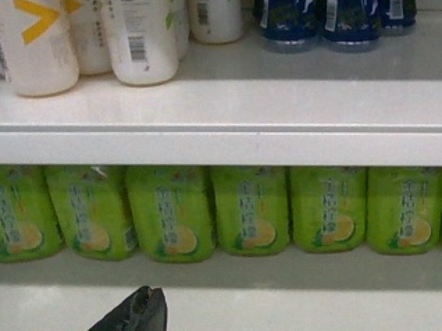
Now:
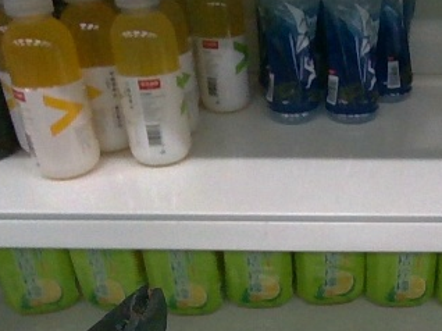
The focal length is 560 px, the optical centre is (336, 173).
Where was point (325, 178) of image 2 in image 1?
[324, 97]
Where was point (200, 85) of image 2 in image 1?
[190, 12]
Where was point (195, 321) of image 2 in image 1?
[184, 269]
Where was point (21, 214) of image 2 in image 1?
out of view
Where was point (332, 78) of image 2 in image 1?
[331, 2]
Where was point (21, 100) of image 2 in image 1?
out of view
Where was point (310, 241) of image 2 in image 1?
[308, 152]
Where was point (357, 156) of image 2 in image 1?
[358, 78]
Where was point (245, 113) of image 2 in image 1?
[238, 45]
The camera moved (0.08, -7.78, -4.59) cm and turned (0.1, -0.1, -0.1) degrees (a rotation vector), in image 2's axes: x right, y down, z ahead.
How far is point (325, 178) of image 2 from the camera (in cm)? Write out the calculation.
Same point in image 1: (324, 97)
Lens distortion: small
Corrected for the turn = (324, 97) rotated by (-0.1, 0.1, 0.1) degrees = (325, 98)
Shift in y = 98 - 178 = -80 px
Pixels from centre = 98 - 173 = -75 px
Depth = (focal length * move down - pixels from centre * move ahead) / shift = (560 * (-7.78) - (-75) * (-4.59)) / (-80) = (-4356.8 - 344.25) / (-80) = -4701.05 / (-80) = 58.8 cm
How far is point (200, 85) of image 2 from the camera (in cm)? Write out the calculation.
Same point in image 1: (190, 12)
Lens distortion: small
Corrected for the turn = (190, 12) rotated by (-0.1, 0.1, 0.1) degrees = (191, 13)
Shift in y = 13 - 85 = -72 px
Pixels from centre = 13 - 173 = -160 px
Depth = (focal length * move down - pixels from centre * move ahead) / shift = (560 * (-7.78) - (-160) * (-4.59)) / (-72) = (-4356.8 - 734.4) / (-72) = -5091.2 / (-72) = 70.7 cm
